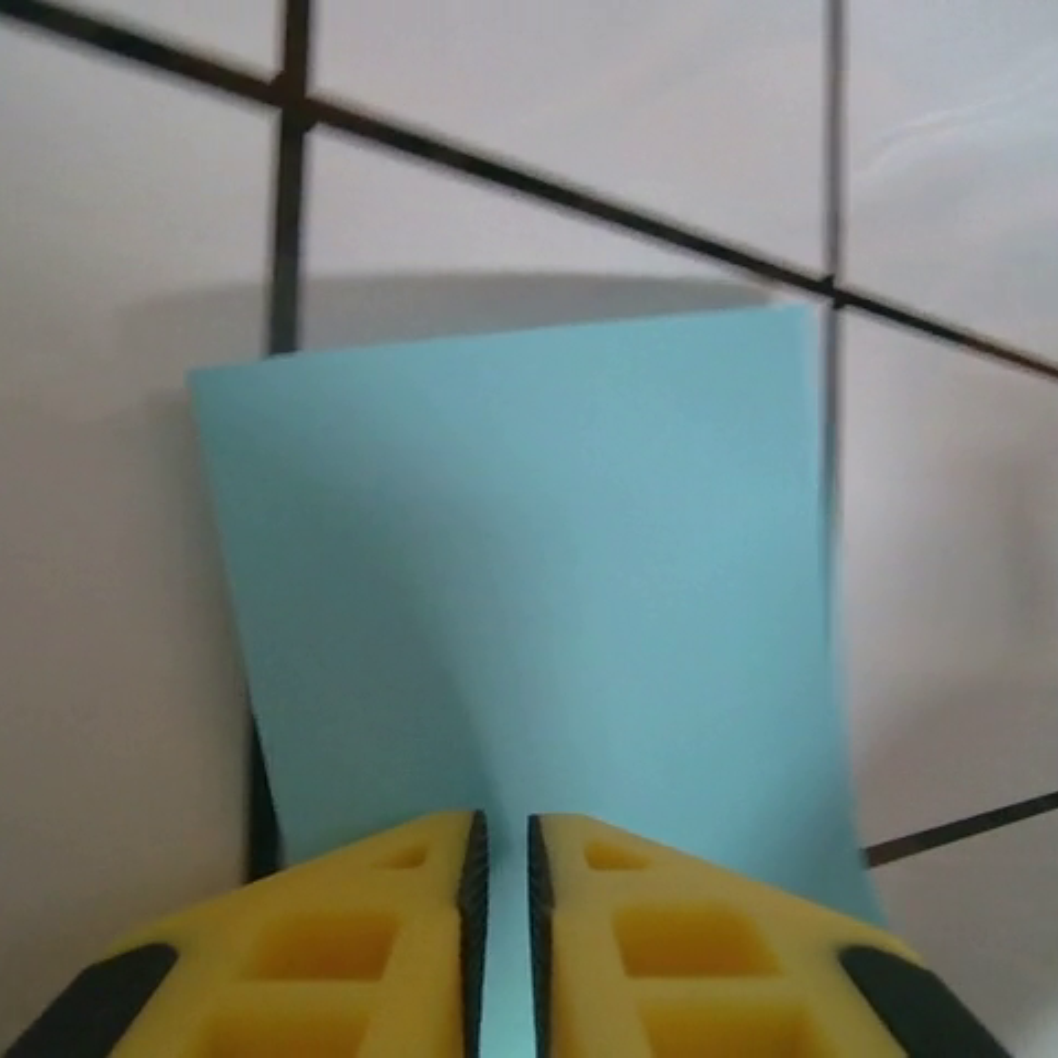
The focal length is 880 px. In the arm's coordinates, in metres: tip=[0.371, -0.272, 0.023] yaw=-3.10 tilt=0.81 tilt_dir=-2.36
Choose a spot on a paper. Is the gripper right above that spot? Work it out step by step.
Paper: pixel (527, 567)
Where the gripper would land: (442, 825)
Gap right in the picture: about 0.012 m
Gap up in the picture: about 0.031 m
Picture right, in the arm's axes = (cos(yaw), sin(yaw)) = (cos(-3.10), sin(-3.10)) = (-0.999, -0.042)
Picture up, in the arm's axes = (-sin(yaw), cos(yaw)) = (0.042, -0.999)
Move = gap right * picture right + gap up * picture up = 0.012 * (-0.999, -0.042) + 0.031 * (0.042, -0.999) = (-0.011, -0.031) m
Goal = tip + move = (0.371, -0.272) + (-0.011, -0.031) = (0.360, -0.303) m
Distance to move = sqrt((-0.011)^2 + (-0.031)^2) = 0.033 m
Lined up (within 0.02 m)? 0.033 >= 0.02, so no
